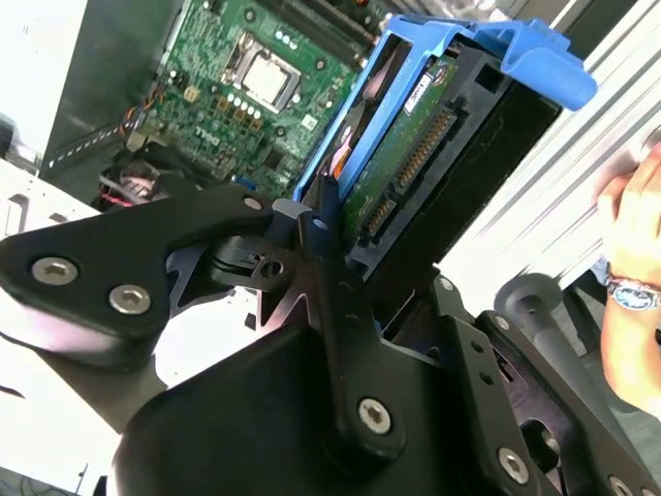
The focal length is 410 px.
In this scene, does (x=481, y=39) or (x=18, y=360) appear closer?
(x=18, y=360)

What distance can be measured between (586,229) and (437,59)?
1.429 ft

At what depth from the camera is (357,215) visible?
127 mm

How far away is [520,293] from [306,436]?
0.50m

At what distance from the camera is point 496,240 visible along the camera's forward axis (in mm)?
479

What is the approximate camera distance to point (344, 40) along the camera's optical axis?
1.178ft

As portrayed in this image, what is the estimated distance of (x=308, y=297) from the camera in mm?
91

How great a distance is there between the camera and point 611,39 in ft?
1.22

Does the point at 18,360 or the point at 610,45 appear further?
the point at 610,45

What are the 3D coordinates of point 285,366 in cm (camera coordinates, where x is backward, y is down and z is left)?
(-7.5, 2.2, 0.8)

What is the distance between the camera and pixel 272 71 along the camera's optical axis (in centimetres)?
37.8

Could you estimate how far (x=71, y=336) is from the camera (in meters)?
0.06

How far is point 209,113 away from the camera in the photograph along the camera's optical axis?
16.00 inches

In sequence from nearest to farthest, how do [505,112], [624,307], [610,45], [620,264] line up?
[505,112] → [610,45] → [620,264] → [624,307]

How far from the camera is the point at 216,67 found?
0.39 metres

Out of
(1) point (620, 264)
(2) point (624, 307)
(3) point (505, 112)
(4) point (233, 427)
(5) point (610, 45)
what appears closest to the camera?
(4) point (233, 427)

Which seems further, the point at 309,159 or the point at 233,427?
the point at 309,159

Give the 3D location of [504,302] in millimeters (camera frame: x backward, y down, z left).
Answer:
(-513, 71, -220)

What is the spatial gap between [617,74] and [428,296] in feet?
1.32

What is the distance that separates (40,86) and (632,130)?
516 millimetres

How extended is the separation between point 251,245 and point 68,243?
0.139ft

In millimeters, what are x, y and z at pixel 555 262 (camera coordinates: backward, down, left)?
(-489, 21, -272)

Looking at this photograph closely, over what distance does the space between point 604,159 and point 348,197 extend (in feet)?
1.33
